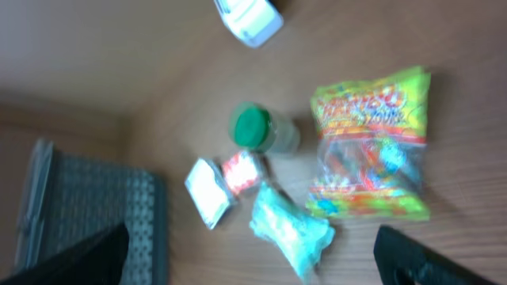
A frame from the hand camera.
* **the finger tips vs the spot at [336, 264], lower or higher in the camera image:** higher
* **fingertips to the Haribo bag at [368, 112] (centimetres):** 24.5
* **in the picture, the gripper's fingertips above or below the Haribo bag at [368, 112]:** below
